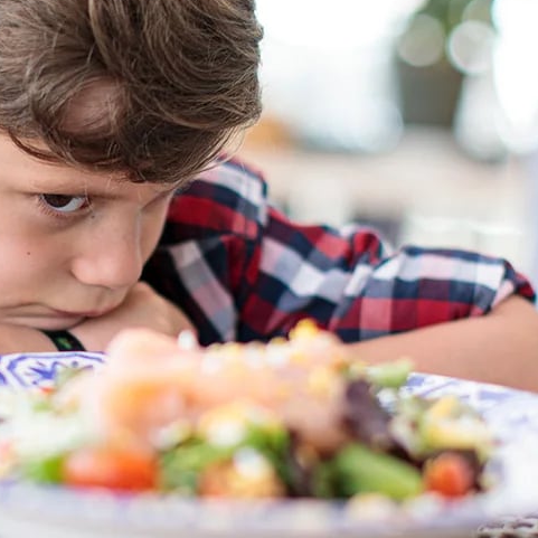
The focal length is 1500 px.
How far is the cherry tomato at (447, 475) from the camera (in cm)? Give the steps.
Edge pixels: (422, 475), (479, 475)
True span ~ 2.2 cm
Apparent span = 479 - 422 = 57 px
Distance = focal length * true span / apparent span = 1500 * 2.2 / 57 = 57.9 cm
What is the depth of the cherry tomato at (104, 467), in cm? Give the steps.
Edge pixels: (63, 462), (157, 471)
True span ~ 3.5 cm
Apparent span = sqrt((157 - 63)**2 + (471 - 462)**2) = 94 px
Distance = focal length * true span / apparent span = 1500 * 3.5 / 94 = 55.9 cm
